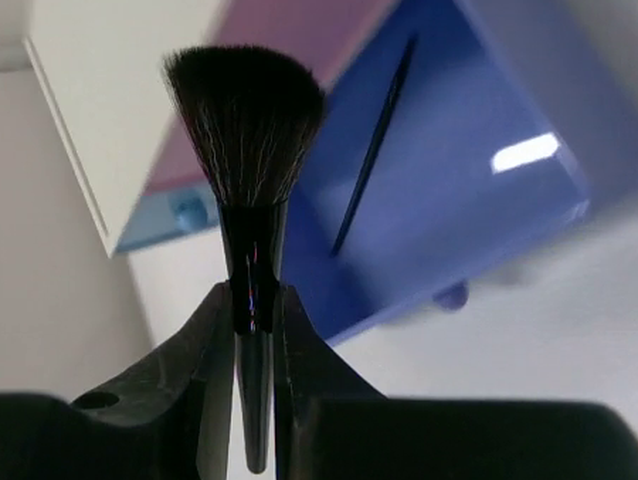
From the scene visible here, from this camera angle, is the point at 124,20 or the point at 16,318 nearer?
the point at 124,20

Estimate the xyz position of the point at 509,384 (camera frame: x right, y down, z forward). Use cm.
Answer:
(11.0, 8.4, 33.4)

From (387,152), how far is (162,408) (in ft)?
1.028

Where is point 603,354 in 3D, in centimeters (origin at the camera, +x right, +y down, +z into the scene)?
(14.0, 5.6, 28.6)

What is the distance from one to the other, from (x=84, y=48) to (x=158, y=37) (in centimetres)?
9.8

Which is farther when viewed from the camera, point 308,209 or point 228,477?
point 308,209

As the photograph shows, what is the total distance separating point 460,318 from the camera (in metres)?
0.351

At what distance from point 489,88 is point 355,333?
157 mm

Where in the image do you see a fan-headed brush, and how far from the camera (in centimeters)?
[245,124], 9.8 centimeters

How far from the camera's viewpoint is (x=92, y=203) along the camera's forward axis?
35.1 cm

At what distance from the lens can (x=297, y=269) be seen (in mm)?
396

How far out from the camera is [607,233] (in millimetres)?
271

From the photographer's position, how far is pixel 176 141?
0.851 ft

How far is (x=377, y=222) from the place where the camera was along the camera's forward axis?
384mm

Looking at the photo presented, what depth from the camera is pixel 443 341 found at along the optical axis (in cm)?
36.6

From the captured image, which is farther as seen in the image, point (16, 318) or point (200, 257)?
point (16, 318)

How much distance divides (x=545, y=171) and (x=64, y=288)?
70.9cm

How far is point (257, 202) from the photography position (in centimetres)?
10.9
